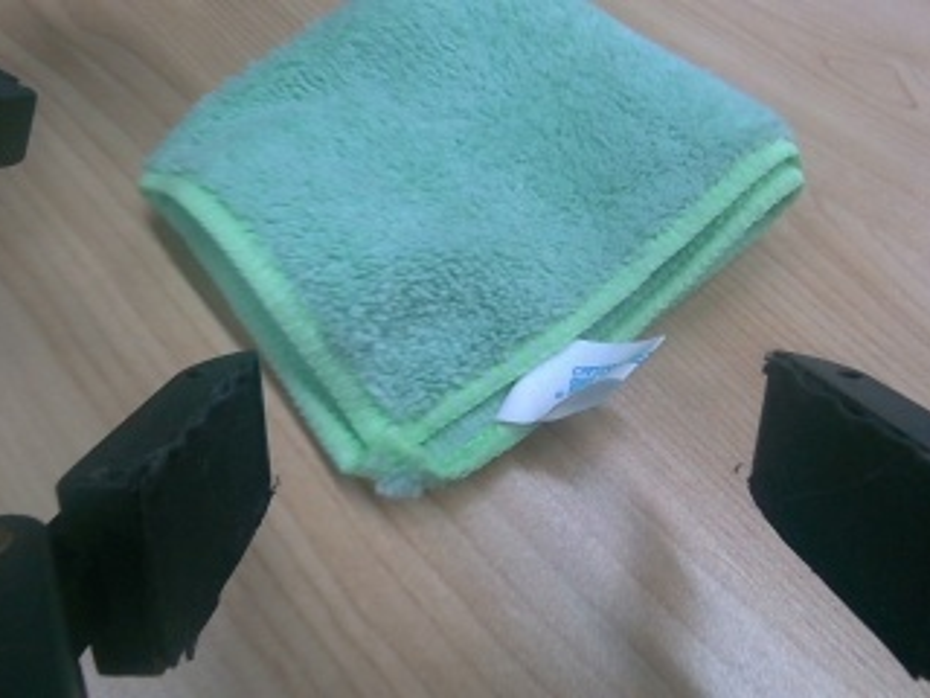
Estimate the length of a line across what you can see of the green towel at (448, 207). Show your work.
True size ≈ 12.5 cm
Edges: (257, 342), (668, 53)
Size in the image = √((668 - 257)² + (342 - 53)²) = 502 px
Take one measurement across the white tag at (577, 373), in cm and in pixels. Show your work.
True size ≈ 1.3 cm
Edges: (563, 353), (597, 403)
Size in the image = √((597 - 563)² + (403 - 353)²) = 60 px
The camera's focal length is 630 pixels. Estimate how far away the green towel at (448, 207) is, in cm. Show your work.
Depth = focal length · true size / size in the image = 630 · 12.5 / 502 = 15.7 cm
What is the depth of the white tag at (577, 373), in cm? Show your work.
Depth = focal length · true size / size in the image = 630 · 1.3 / 60 = 13.7 cm
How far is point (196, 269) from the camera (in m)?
0.171
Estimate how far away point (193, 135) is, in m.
0.163
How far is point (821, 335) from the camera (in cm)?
15.2
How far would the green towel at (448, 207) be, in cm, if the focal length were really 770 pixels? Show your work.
Depth = focal length · true size / size in the image = 770 · 12.5 / 502 = 19.2 cm
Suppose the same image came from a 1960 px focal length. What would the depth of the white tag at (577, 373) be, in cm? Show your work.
Depth = focal length · true size / size in the image = 1960 · 1.3 / 60 = 42.5 cm
